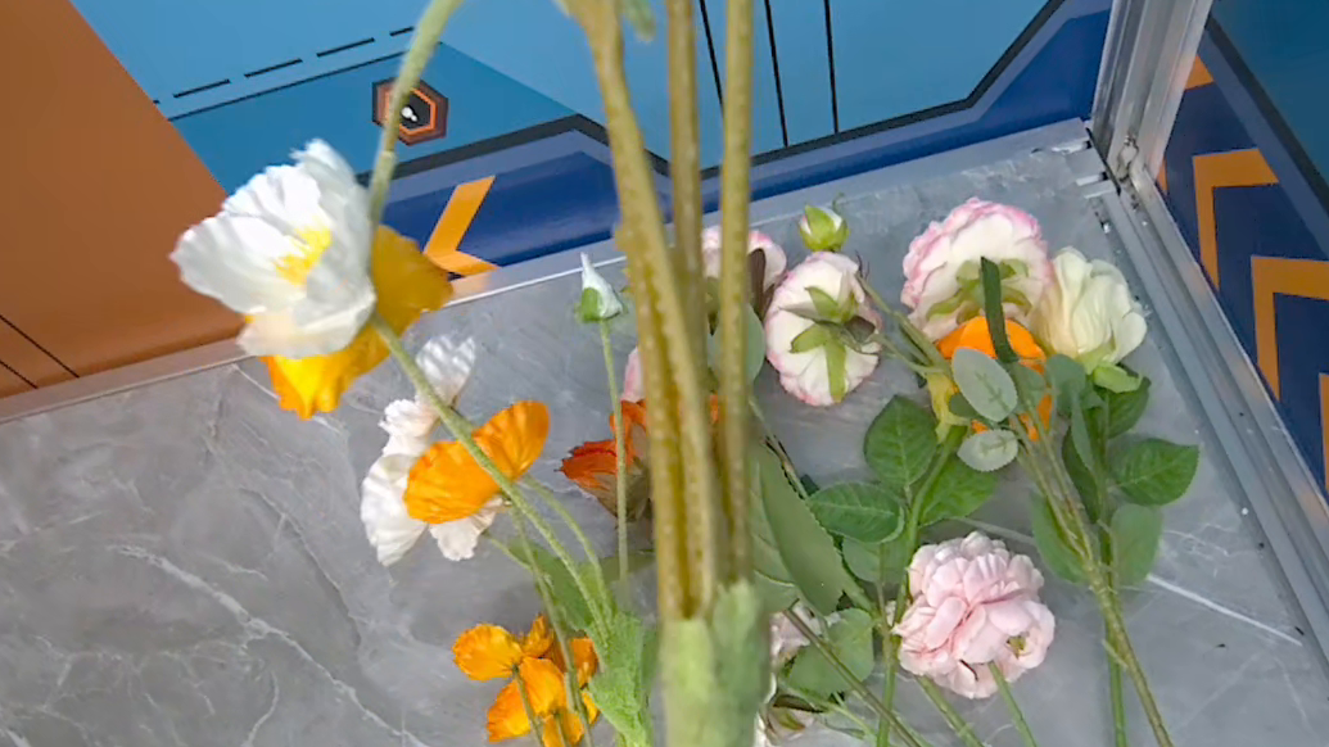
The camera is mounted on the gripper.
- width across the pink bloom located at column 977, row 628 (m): 0.070
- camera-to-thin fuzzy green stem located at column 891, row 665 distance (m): 0.415
